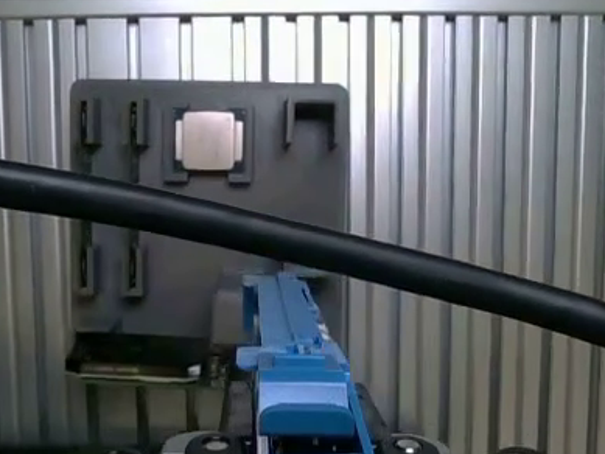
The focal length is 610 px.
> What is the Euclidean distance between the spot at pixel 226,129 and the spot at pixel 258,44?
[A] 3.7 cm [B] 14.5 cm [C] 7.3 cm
[C]
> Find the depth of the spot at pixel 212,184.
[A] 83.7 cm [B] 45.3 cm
[B]
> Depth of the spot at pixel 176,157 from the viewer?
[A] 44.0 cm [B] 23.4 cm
[A]
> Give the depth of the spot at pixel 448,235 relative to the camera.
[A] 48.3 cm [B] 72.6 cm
[A]
